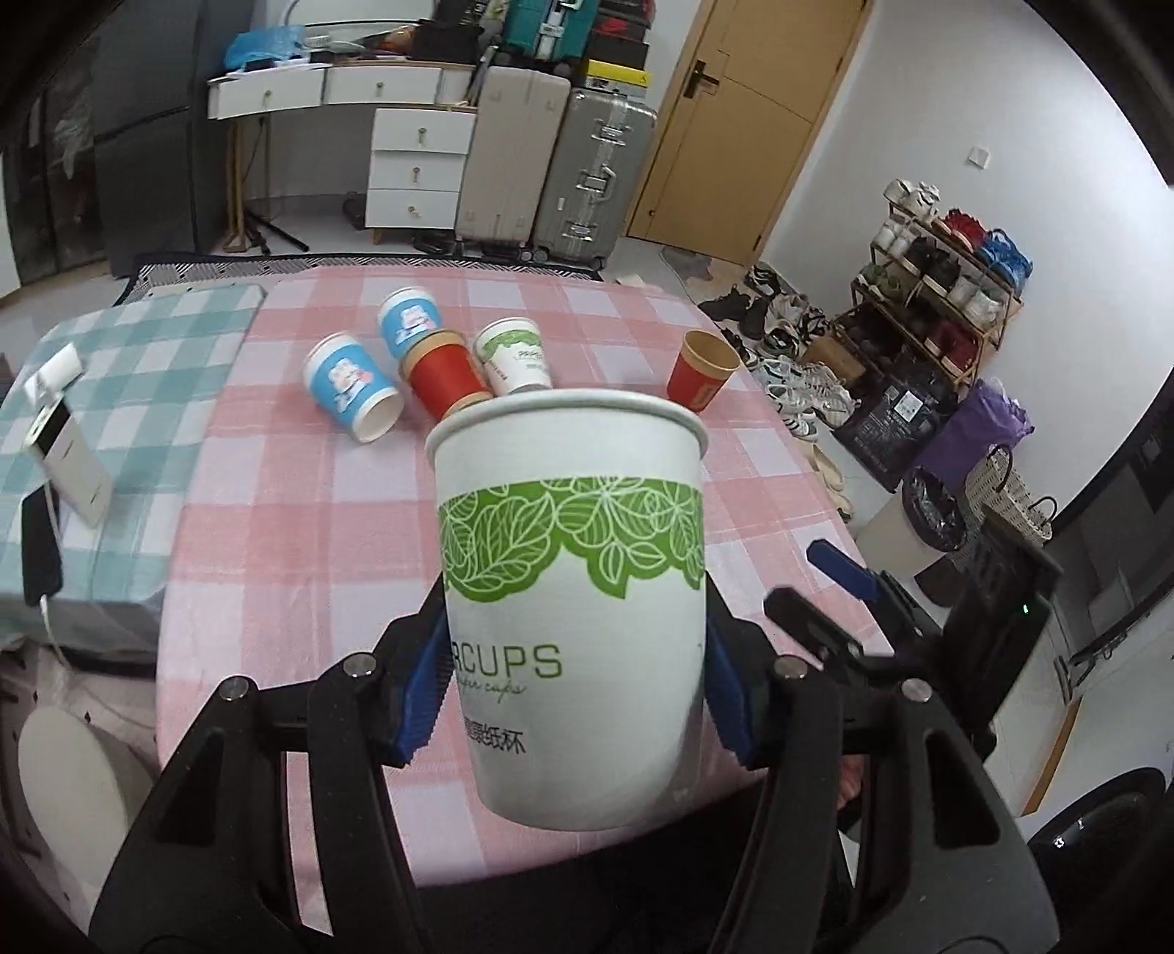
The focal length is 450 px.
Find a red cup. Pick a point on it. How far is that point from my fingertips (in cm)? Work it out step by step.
Where the fingertips would meet: pixel (574, 579), depth: about 13.1 cm
Red cup: pixel (442, 372), depth: about 39.2 cm
Ahead = object depth - fingertip depth = 39.2 - 13.1 = 26.1 cm
Right of the fingertips: about -12.1 cm
Down from the fingertips: about -11.6 cm
Total distance = sqrt(ahead^2 + right^2 + down^2) = sqrt(26.1^2 + (-12.1)^2 + (-11.6)^2) = 31.0 cm
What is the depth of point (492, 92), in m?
1.156
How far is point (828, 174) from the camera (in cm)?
204.4
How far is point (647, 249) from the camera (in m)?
2.287
